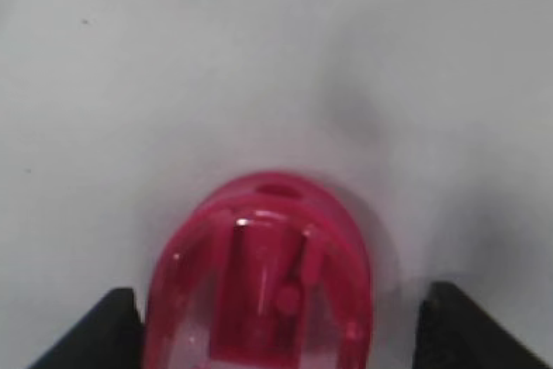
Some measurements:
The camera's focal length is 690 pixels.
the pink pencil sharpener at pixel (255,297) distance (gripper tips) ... 1.1 cm.
